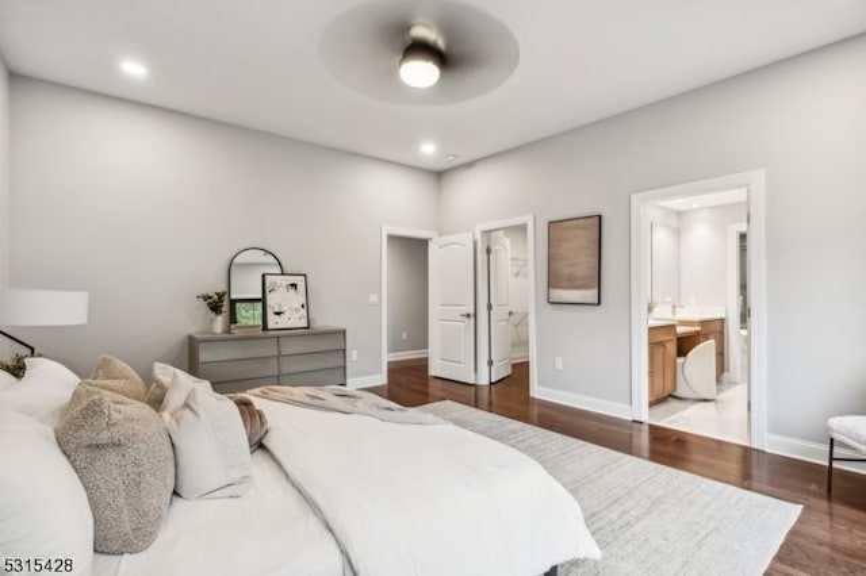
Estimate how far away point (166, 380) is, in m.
1.783
